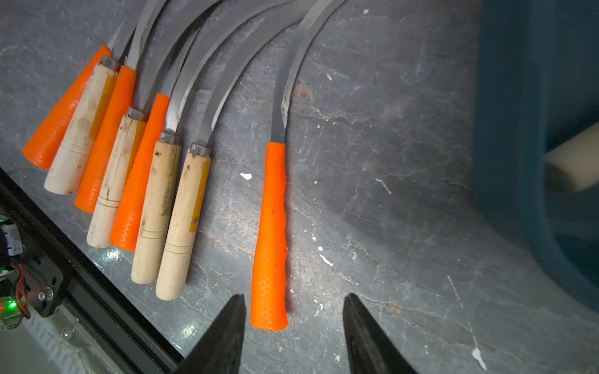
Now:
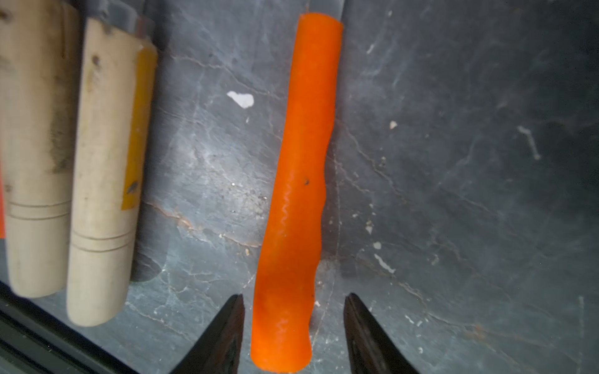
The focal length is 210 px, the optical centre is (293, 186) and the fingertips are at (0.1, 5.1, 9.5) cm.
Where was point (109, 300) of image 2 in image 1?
[177, 284]
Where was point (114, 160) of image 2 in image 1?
[189, 207]
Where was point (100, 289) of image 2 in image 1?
[174, 276]
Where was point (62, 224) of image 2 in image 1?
[160, 242]
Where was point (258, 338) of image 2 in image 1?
[255, 313]
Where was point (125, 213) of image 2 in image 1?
[190, 234]
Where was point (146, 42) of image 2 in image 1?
[207, 157]
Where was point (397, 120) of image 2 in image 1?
[317, 180]
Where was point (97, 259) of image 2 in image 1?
[175, 257]
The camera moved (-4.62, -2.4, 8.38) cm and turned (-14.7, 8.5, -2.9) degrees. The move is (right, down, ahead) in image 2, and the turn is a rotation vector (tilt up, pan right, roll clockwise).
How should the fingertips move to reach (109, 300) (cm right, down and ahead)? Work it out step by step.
Same point in image 1: (177, 284)
Lens distortion: small
Without the rotation = (177, 284) rotated by (14.7, -8.5, 2.9) degrees = (141, 224)
Parallax in y = 224 - 300 = -76 px
Pixels from centre = 224 - 186 = 38 px
Depth = (focal length × move down - pixels from centre × move ahead) / parallax = (210 × (-2.4) - 38 × 8.38) / (-76) = (-504 - 318.44) / (-76) = -822.44 / (-76) = 10.8 cm
Right of the camera ≈ -9.5 cm
Down from the camera ≈ 5.5 cm
Offset = (right, down, depth) - fingertips = (-9.5, 5.5, 10.8) - (0.1, 5.1, 9.5) = (-9.6, 0.4, 1.3) cm
Is that point where the fingertips would close? no
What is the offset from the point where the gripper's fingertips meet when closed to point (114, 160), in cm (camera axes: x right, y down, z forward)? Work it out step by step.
Same point in image 1: (189, 207)
Lens distortion: small
Without the rotation = (189, 207) rotated by (14.7, -8.5, 2.9) degrees = (146, 145)
Parallax in x = 146 - 114 = 32 px
Pixels from centre = 146 - 293 = -147 px
Depth = (focal length × move right - pixels from centre × move ahead) / parallax = (210 × (-4.62) - (-147) × 8.38) / 32 = (-970.2 - (-1231.86)) / 32 = 261.66 / 32 = 8.2 cm
Right of the camera = (x - centre x) × depth / focal length = (114 - 293) × 8.2 / 210 = -7.0 cm
Down from the camera = (y - centre y) × depth / focal length = (160 - 186) × 8.2 / 210 = -1.0 cm
Offset = (right, down, depth) - fingertips = (-7.0, -1.0, 8.2) - (0.1, 5.1, 9.5) = (-7.1, -6.1, -1.3) cm
Is that point where the fingertips would close? no
